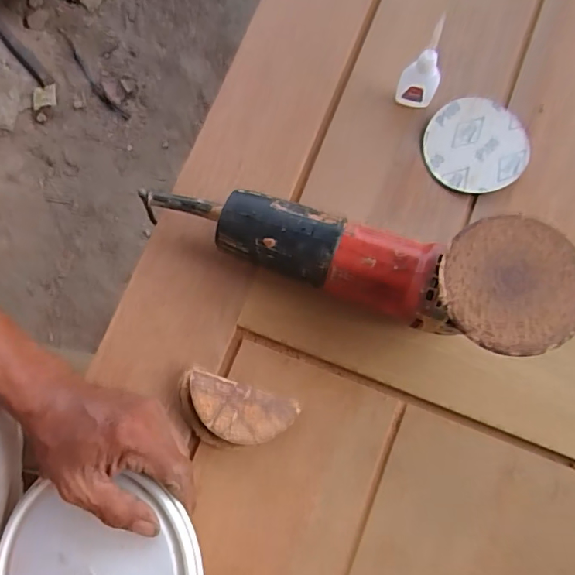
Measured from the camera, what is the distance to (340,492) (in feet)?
1.360

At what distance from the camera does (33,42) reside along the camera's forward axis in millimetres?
1418

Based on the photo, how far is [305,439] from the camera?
1.406 feet

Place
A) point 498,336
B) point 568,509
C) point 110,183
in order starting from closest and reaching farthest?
point 498,336, point 568,509, point 110,183

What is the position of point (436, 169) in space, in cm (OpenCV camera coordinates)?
(14.1, -11.3, 47.3)

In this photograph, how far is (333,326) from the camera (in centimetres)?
44.1

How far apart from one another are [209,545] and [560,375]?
12.95 inches

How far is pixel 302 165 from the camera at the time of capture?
19.30 inches

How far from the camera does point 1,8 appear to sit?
1428mm

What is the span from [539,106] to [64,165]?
124.2cm

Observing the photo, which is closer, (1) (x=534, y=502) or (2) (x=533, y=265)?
(2) (x=533, y=265)

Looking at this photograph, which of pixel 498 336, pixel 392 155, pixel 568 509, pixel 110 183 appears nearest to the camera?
pixel 498 336

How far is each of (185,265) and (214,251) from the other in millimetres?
30

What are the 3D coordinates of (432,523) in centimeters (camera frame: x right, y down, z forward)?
(11.8, 19.3, 40.4)

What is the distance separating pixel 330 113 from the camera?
0.496 metres

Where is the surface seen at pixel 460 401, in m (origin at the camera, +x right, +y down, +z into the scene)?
(0.150, 0.098, 0.428)

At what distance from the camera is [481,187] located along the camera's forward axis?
46.5 cm

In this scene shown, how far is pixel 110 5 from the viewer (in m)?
1.493

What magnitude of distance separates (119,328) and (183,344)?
0.198 feet

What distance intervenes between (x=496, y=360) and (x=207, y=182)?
30.7cm

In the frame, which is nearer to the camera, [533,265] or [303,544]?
[533,265]

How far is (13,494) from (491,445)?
1.345 feet

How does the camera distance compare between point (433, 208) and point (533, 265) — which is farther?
point (433, 208)
